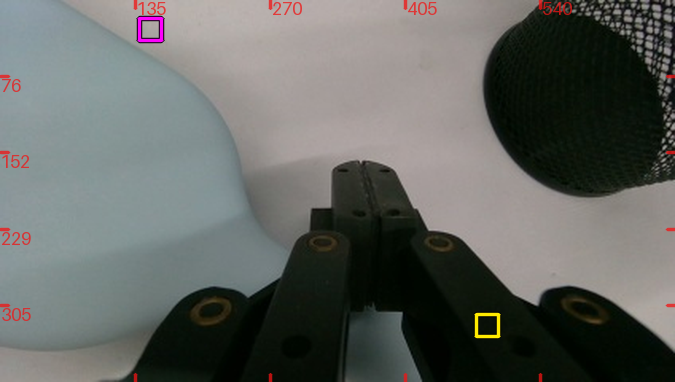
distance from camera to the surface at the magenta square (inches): 4.9
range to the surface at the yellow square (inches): 2.0
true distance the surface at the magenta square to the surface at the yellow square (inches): 5.5
